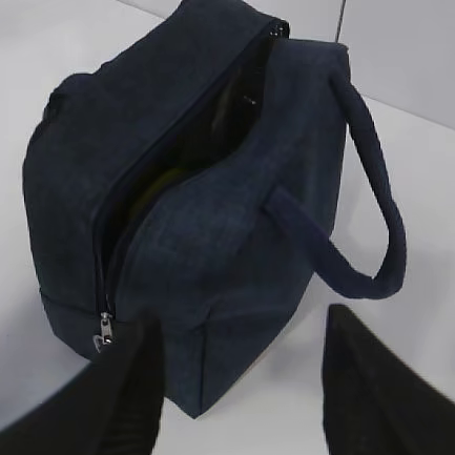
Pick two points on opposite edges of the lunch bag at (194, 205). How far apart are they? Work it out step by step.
Physical span ≈ 22.5 cm
Endpoints: (42, 301), (363, 100)
Span in pixels = √((363 - 42)² + (301 - 100)²) = 379 px
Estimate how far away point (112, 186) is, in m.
0.242
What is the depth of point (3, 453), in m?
0.066
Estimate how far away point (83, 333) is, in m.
0.315
